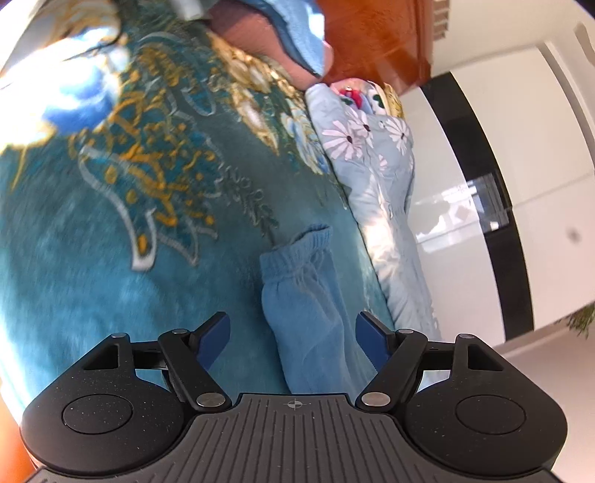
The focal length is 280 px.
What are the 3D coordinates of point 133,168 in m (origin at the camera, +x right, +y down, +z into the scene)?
(-0.109, -0.059, 0.160)

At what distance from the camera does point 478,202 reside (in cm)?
158.4

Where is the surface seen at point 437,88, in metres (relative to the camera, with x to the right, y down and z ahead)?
(1.004, -1.174, 1.508)

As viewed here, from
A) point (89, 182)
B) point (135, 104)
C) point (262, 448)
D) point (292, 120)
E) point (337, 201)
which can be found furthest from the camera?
point (337, 201)

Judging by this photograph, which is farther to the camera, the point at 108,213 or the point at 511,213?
the point at 511,213

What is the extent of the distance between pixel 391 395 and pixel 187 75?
0.339m

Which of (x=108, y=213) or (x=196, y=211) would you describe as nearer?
(x=108, y=213)

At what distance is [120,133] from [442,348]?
22.5cm

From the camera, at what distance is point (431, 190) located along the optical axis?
1.702 m

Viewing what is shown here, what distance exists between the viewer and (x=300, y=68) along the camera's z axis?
54.5 centimetres

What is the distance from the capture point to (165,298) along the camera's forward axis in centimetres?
15.7

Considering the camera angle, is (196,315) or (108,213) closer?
(108,213)

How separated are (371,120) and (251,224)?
0.873 metres

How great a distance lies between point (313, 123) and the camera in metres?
0.650

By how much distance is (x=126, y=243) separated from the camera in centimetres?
14.3

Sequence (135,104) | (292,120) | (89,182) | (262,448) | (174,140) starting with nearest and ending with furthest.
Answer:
(262,448) → (89,182) → (135,104) → (174,140) → (292,120)

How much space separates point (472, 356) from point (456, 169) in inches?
76.41

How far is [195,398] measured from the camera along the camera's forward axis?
6.1 cm

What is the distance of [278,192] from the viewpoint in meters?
0.360

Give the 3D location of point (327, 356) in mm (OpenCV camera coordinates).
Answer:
(30, 92, 241)

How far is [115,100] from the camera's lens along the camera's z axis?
153 millimetres

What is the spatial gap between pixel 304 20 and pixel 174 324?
1.876 ft

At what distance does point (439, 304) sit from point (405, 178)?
1029 mm
